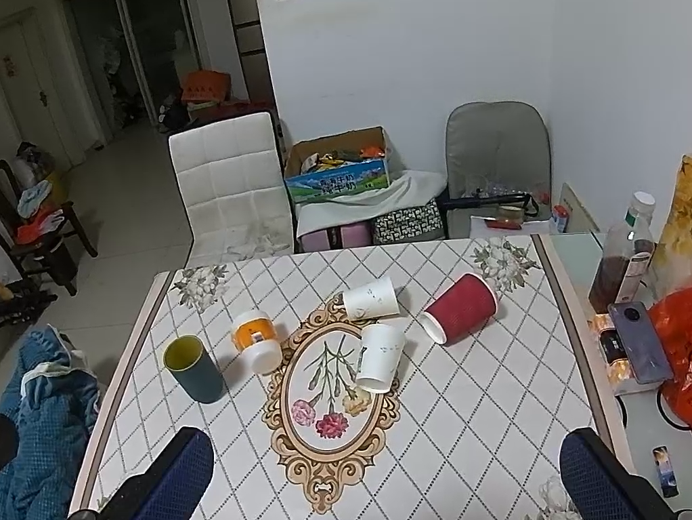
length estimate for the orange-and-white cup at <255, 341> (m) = 0.114
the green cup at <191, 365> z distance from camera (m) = 0.591
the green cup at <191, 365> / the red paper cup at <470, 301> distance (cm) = 46.4
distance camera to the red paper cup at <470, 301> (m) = 0.693
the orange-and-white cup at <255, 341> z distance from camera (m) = 0.673
